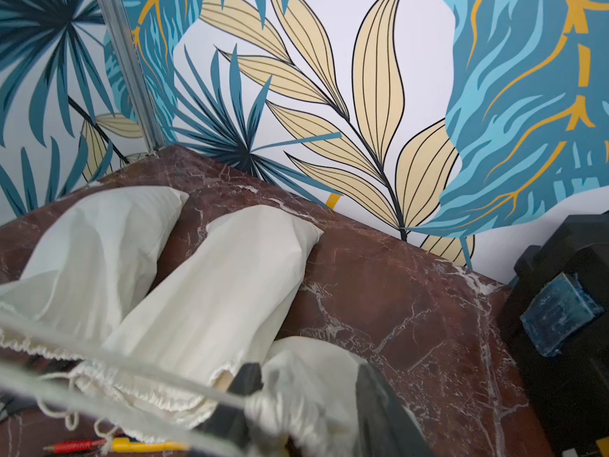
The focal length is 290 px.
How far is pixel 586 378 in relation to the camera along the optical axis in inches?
9.87

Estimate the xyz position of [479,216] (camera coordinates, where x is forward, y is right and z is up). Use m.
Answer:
(0.432, 0.265, 0.018)

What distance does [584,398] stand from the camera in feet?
0.833

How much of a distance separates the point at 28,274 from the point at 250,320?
0.280 m

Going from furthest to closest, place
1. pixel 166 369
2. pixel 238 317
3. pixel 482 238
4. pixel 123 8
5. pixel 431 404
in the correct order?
pixel 123 8, pixel 482 238, pixel 431 404, pixel 238 317, pixel 166 369

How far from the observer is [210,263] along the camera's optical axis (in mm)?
334

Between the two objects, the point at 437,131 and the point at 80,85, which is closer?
the point at 437,131

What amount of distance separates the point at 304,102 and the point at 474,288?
0.388 meters

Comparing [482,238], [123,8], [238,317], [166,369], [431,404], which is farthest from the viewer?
[123,8]

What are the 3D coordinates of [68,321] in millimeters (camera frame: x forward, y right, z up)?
(274, -219, -80)

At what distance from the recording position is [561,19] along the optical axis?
11.18 inches

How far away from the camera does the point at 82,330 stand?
0.278 metres

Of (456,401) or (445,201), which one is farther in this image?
(445,201)

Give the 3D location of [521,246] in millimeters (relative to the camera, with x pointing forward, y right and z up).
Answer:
(422, 321, -24)

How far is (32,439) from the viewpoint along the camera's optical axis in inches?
11.60

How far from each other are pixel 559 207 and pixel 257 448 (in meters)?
0.461

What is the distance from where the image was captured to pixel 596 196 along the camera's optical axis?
0.345m

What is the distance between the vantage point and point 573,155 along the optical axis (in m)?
0.336

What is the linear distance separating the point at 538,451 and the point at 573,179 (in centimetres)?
28.8

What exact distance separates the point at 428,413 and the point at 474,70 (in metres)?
0.377

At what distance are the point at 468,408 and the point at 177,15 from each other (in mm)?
724

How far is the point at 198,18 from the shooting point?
50.2cm

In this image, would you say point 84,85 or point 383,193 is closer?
point 383,193
